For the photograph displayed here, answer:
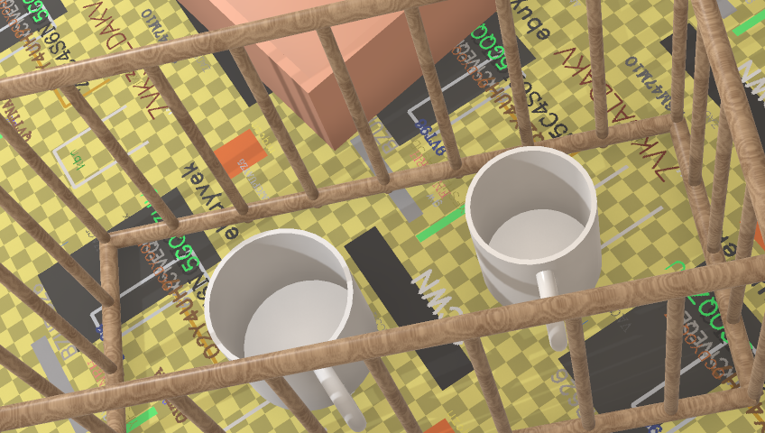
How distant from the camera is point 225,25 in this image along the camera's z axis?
85.5 centimetres

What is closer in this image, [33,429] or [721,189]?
[721,189]

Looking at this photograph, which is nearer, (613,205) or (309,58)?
(613,205)

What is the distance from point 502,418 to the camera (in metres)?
0.69

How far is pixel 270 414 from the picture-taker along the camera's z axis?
78.7 cm

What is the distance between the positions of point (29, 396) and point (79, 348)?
0.278 ft

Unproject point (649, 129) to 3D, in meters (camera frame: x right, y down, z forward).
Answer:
(0.167, -0.054, 0.808)

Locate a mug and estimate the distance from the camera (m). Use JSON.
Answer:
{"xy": [289, 311], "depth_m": 0.809}

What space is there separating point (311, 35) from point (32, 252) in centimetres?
24.0

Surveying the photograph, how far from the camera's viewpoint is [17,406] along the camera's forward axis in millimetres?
595

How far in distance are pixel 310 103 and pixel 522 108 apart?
0.442 feet

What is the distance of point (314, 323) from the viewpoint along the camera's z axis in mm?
803

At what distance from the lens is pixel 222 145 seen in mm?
876

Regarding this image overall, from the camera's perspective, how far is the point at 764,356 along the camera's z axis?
25.97 inches

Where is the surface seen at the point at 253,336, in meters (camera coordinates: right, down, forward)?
(-0.080, 0.075, 0.806)

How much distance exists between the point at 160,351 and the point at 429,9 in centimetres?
27.6

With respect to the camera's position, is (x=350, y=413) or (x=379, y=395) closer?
(x=350, y=413)

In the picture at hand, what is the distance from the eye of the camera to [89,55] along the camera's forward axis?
0.93 meters
